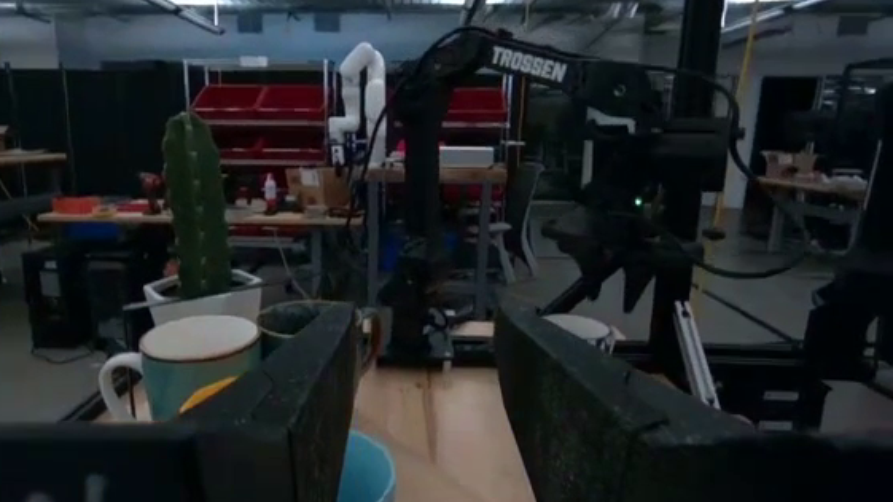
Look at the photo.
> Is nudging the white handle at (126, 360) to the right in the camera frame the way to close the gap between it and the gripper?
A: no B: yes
B
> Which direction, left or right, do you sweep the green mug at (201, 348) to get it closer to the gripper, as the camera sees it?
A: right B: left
A
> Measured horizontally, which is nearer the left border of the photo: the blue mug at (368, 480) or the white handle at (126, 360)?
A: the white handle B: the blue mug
A
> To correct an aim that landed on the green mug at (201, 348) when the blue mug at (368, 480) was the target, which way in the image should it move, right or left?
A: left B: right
B
